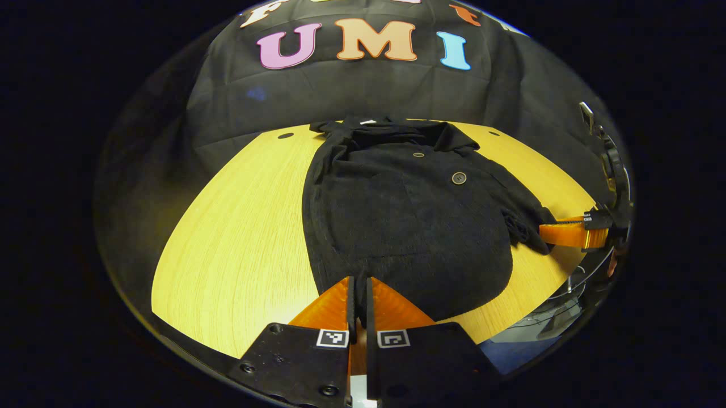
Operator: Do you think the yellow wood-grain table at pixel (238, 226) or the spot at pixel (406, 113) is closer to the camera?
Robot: The yellow wood-grain table at pixel (238, 226) is nearer.
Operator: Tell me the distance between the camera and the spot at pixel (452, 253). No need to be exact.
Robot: Somewhere near 14 centimetres.
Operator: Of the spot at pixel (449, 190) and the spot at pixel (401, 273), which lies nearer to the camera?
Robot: Pretty sure it's the spot at pixel (401, 273).
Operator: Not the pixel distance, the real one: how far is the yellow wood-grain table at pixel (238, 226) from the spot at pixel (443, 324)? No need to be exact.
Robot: Somewhere around 22 centimetres.
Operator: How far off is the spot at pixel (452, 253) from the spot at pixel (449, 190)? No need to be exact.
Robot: Straight line: 10 centimetres.
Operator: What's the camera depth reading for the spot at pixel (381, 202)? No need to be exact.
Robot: 20 centimetres.
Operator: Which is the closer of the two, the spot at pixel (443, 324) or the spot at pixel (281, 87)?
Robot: The spot at pixel (443, 324).
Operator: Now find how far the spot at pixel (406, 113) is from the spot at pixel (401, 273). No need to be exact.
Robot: Close to 76 centimetres.
